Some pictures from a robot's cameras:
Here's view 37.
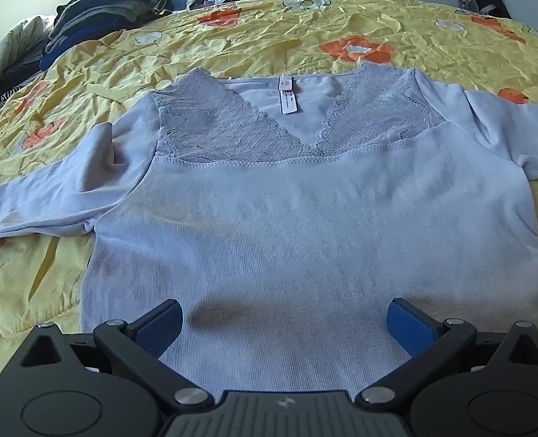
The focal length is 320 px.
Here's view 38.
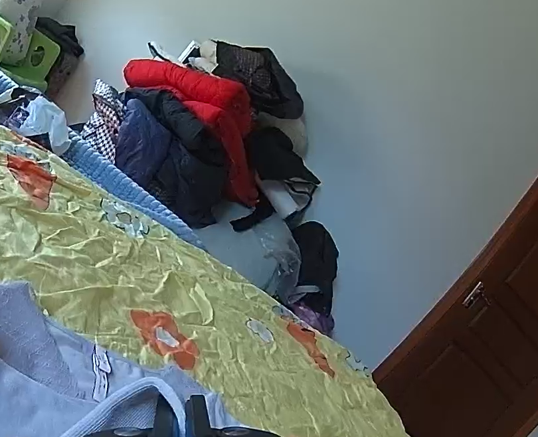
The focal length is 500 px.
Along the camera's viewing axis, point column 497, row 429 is 2.27 meters out.
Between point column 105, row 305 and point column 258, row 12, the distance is 2.27 meters.
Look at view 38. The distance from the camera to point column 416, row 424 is 2.32 meters.
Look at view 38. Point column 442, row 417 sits 2.31 meters from the camera.
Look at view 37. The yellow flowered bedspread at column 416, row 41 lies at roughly 0.38 meters from the camera.
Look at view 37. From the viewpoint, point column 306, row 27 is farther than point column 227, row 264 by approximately 0.26 meters.
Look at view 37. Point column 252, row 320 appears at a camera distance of 0.15 meters.
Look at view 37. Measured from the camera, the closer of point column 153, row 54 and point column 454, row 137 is point column 454, row 137.
